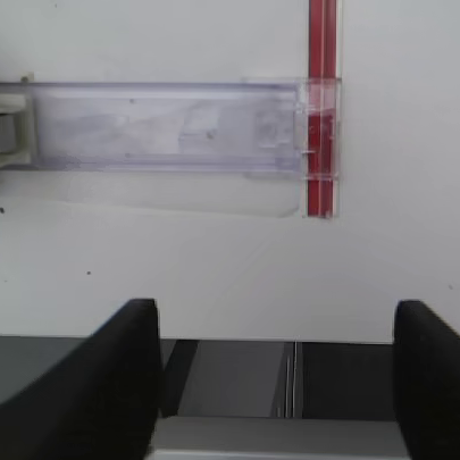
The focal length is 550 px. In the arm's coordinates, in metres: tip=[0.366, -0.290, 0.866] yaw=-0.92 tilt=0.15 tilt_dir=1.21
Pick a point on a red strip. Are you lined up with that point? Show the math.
Red strip: at (316, 157)
Spot straight below the gripper: (296, 209)
Offset right in the picture: about 0.006 m
Offset up in the picture: about 0.022 m
Picture right, in the arm's axes = (cos(yaw), sin(yaw)) = (cos(-0.92), sin(-0.92)) = (0.606, -0.796)
Picture up, in the arm's axes = (-sin(yaw), cos(yaw)) = (0.796, 0.606)
Move = offset right * picture right + offset up * picture up = 0.006 * (0.606, -0.796) + 0.022 * (0.796, 0.606) = (0.021, 0.009) m
Target = tip + move = (0.366, -0.290) + (0.021, 0.009) = (0.387, -0.281) m
Distance to move = sqrt(0.021^2 + 0.009^2) = 0.023 m
Lined up (within 0.02 m)? 0.023 >= 0.02, so no
